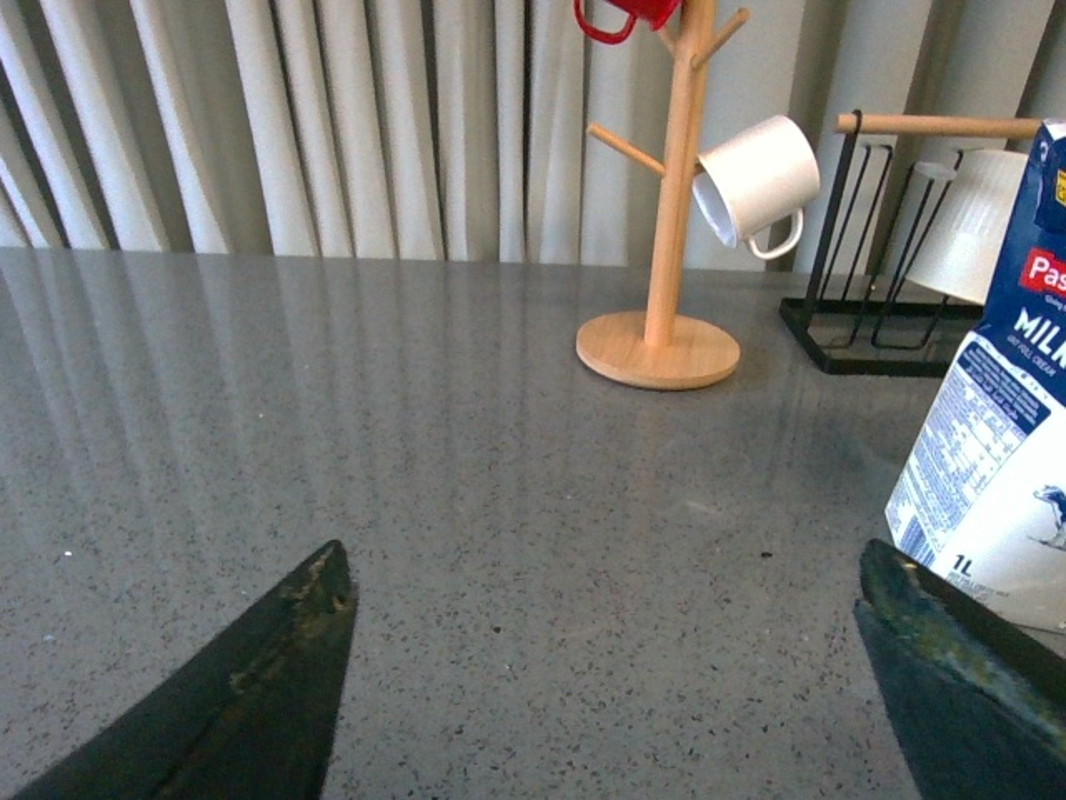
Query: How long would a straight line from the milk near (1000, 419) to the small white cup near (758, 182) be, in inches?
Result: About 9.3 in apart.
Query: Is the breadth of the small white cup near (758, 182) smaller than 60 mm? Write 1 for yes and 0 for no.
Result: 0
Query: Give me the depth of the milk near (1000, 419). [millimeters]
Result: Looks like 267 mm.
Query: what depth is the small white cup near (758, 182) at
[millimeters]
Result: Around 441 mm.
